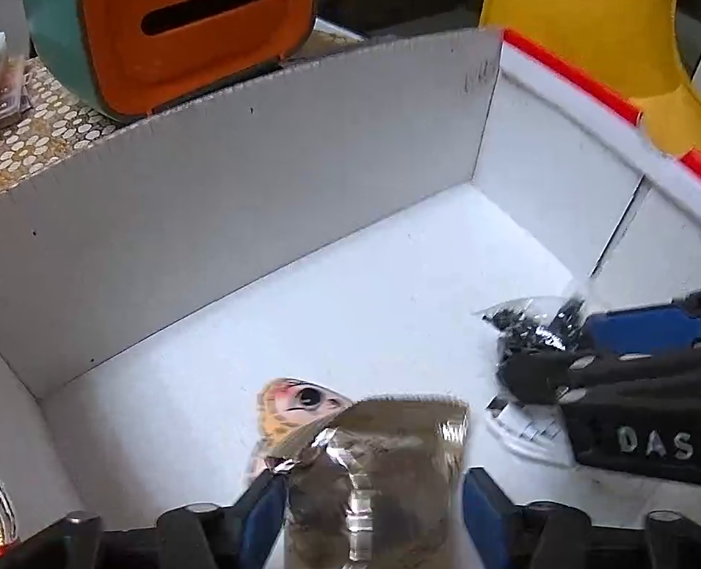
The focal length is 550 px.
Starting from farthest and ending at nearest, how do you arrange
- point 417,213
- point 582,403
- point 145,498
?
point 417,213 → point 145,498 → point 582,403

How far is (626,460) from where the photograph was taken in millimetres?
121

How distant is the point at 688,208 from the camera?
20.9cm

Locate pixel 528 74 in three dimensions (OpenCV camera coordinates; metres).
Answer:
(0.089, -0.109, 0.257)

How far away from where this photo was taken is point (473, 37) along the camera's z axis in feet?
0.824

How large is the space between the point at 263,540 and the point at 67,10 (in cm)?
32.1

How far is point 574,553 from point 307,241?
22.5 centimetres

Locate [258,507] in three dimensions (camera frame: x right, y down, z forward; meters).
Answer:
(-0.020, 0.046, 0.107)

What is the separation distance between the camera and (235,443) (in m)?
0.221

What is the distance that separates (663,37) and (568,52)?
9.4 centimetres

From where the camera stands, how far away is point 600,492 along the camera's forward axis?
0.210 metres

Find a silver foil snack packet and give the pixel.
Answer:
(381, 507)

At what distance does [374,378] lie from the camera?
0.802 ft

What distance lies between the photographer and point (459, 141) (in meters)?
0.301

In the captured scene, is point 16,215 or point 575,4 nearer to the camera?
point 16,215

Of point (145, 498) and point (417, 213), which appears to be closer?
point (145, 498)

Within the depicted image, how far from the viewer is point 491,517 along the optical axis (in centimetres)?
10.2

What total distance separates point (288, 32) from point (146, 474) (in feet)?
1.094
